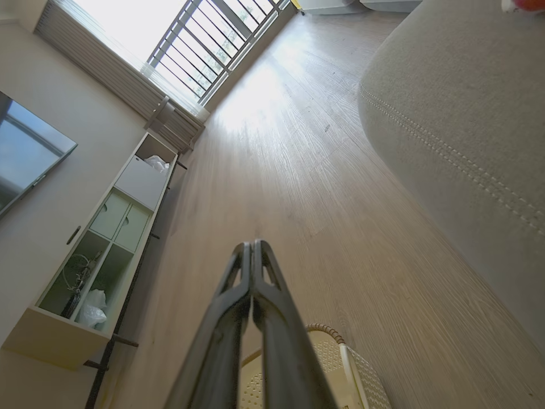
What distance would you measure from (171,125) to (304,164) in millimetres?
2349

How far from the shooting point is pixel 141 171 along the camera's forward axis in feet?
6.434

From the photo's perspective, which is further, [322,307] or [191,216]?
[191,216]

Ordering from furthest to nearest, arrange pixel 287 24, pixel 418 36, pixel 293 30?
1. pixel 287 24
2. pixel 293 30
3. pixel 418 36

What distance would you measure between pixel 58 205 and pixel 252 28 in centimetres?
266.1

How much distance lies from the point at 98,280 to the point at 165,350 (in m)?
0.682

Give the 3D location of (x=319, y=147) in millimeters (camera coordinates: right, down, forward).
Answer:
(174, -214, 1073)

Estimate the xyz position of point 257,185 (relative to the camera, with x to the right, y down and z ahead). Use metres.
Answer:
(-0.070, -0.086, 1.280)

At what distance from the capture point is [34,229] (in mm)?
1509

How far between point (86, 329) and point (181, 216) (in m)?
0.912

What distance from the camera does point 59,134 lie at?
201.2cm

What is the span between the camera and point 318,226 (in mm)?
826

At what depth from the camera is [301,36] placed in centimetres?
216.5

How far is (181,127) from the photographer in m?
2.997

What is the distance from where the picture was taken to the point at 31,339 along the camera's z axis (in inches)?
42.39

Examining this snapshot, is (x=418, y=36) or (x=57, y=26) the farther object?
(x=57, y=26)

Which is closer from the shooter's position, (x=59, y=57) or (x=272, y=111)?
(x=272, y=111)

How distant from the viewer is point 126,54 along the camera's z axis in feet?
9.432

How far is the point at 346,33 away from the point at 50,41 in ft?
9.886

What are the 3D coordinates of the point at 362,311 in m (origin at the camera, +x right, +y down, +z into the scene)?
(0.182, 0.218, 0.589)

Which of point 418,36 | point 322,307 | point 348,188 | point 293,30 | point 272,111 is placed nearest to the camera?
point 418,36

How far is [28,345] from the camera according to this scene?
109.6cm

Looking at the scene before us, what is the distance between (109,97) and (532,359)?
359.3 cm
